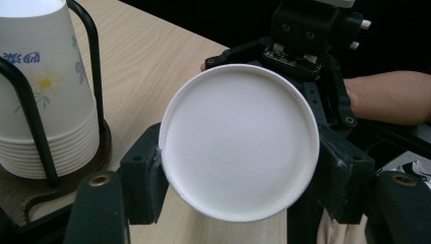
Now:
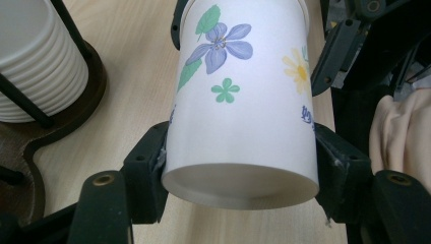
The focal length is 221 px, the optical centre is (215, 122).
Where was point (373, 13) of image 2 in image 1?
moved
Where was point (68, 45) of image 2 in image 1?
[94, 126]
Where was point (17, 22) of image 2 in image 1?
[73, 115]
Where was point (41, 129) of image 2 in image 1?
[46, 187]
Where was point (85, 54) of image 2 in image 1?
[101, 128]
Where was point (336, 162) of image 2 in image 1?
on the gripper
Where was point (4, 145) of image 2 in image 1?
[10, 198]
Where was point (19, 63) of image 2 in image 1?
[61, 140]
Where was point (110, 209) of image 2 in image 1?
on the gripper
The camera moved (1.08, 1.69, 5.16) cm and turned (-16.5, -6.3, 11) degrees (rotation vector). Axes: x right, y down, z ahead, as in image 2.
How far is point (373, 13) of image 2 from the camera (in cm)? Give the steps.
Same point in image 1: it moved, so can't triangulate
Depth by eye: about 10.5 cm
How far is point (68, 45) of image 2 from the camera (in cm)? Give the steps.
Same point in image 1: (94, 126)
Lens distortion: small
Corrected for the turn = (94, 126) rotated by (16.5, 6.3, -11) degrees = (119, 83)
Disparity in x = 119 - 68 = 51 px
Pixels from centre = 119 - 215 = -96 px
Depth = (focal length * move right - pixels from centre * move ahead) / disparity = (221 * 1.08 - (-96) * 5.16) / 51 = (238.68 - (-495.36)) / 51 = 734.04 / 51 = 14.4 cm
